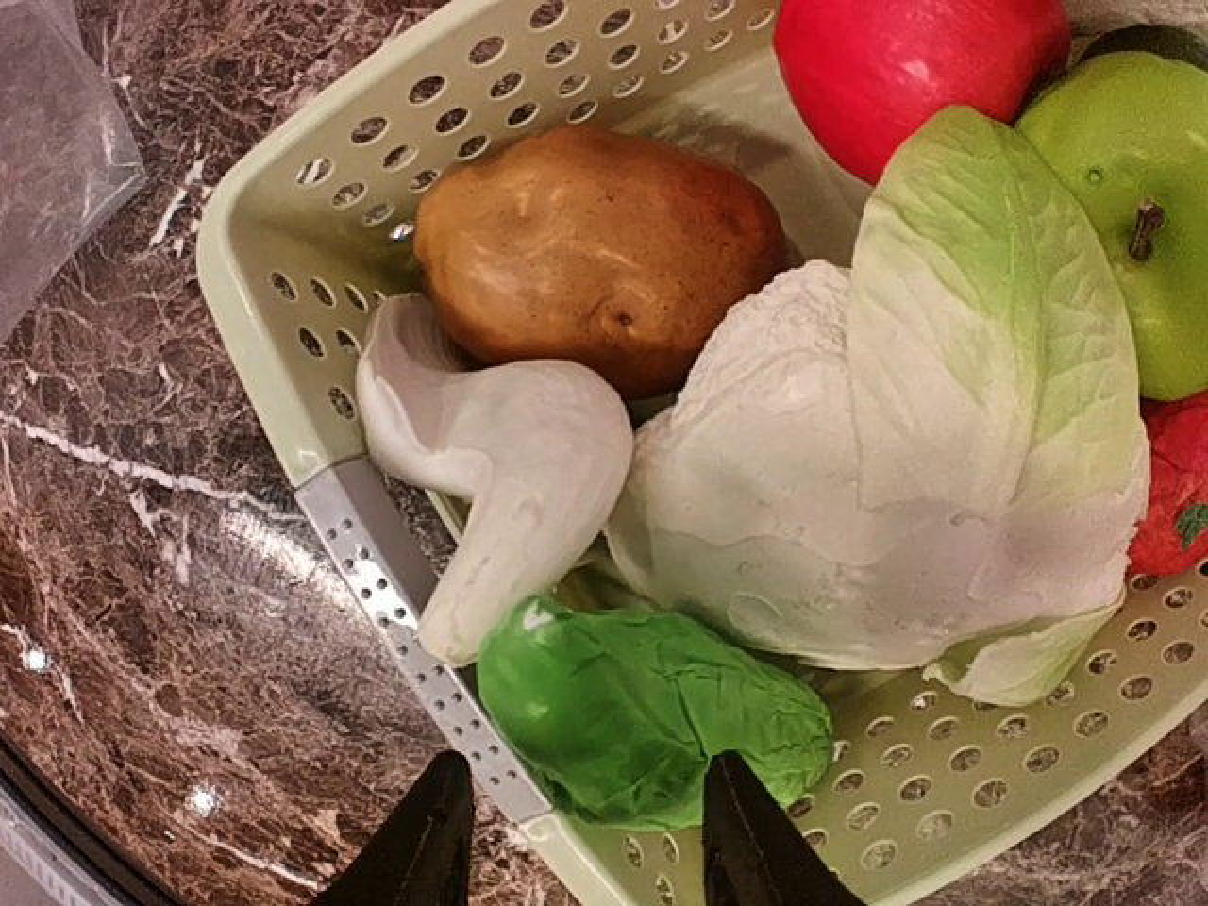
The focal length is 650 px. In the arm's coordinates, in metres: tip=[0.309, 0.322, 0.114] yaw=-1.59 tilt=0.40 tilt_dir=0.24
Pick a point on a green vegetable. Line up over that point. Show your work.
Green vegetable: pixel (618, 703)
Where the gripper would land: (588, 782)
Error right in the image ~ 0.005 m
Error up in the image ~ 0.017 m
Image right, in the arm's axes = (cos(yaw), sin(yaw)) = (cos(-1.59), sin(-1.59)) = (-0.019, -1.000)
Image up, in the arm's axes = (-sin(yaw), cos(yaw)) = (1.000, -0.019)
Move = error right * image right + error up * image up = 0.005 * (-0.019, -1.000) + 0.017 * (1.000, -0.019) = (0.017, -0.005) m
New position = tip + move = (0.309, 0.322) + (0.017, -0.005) = (0.326, 0.317) m
Distance to move = sqrt(0.017**2 + (-0.005)**2) = 0.018 m
Already lined up (within 0.02 m)? 0.018 < 0.02, so yes
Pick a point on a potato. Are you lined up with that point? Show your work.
Potato: pixel (589, 246)
Where the gripper would land: (588, 782)
Error right in the image ~ -0.005 m
Error up in the image ~ 0.093 m
Image right, in the arm's axes = (cos(yaw), sin(yaw)) = (cos(-1.59), sin(-1.59)) = (-0.019, -1.000)
Image up, in the arm's axes = (-sin(yaw), cos(yaw)) = (1.000, -0.019)
Move = error right * image right + error up * image up = -0.005 * (-0.019, -1.000) + 0.093 * (1.000, -0.019) = (0.093, 0.003) m
New position = tip + move = (0.309, 0.322) + (0.093, 0.003) = (0.402, 0.325) m
Distance to move = sqrt(0.093**2 + 0.003**2) = 0.093 m
Lined up (within 0.02 m)? 0.093 >= 0.02, so no
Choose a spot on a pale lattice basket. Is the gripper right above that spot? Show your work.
Pale lattice basket: pixel (940, 782)
Where the gripper would land: (588, 782)
Error right in the image ~ 0.082 m
Error up in the image ~ -0.030 m
Image right, in the arm's axes = (cos(yaw), sin(yaw)) = (cos(-1.59), sin(-1.59)) = (-0.019, -1.000)
Image up, in the arm's axes = (-sin(yaw), cos(yaw)) = (1.000, -0.019)
Move = error right * image right + error up * image up = 0.082 * (-0.019, -1.000) + (-0.030) * (1.000, -0.019) = (-0.032, -0.081) m
New position = tip + move = (0.309, 0.322) + (-0.032, -0.081) = (0.277, 0.241) m
Distance to move = sqrt((-0.032)**2 + (-0.081)**2) = 0.087 m
Lined up (within 0.02 m)? 0.087 >= 0.02, so no
